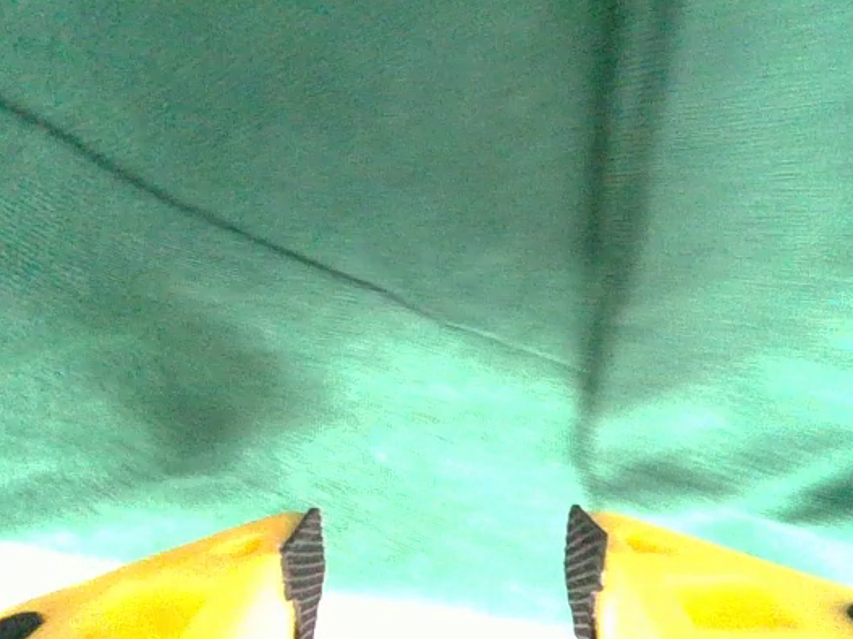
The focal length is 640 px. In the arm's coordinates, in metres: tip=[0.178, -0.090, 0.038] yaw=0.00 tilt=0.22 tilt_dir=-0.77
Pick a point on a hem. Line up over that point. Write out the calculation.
Hem: pixel (441, 589)
Where the gripper would land: (422, 438)
Gap right in the picture: about 0.003 m
Gap up in the picture: about -0.050 m
Picture right, in the arm's axes = (cos(yaw), sin(yaw)) = (cos(0.00), sin(0.00)) = (1.000, 0.000)
Picture up, in the arm's axes = (-sin(yaw), cos(yaw)) = (0.000, 1.000)
Move = gap right * picture right + gap up * picture up = 0.003 * (1.000, 0.000) + (-0.050) * (0.000, 1.000) = (0.003, -0.050) m
Target = tip + move = (0.178, -0.090) + (0.003, -0.050) = (0.181, -0.140) m
Length of the move = sqrt(0.003^2 + (-0.050)^2) = 0.050 m
Lined up before moving (within 0.02 m)? 0.050 >= 0.02, so no
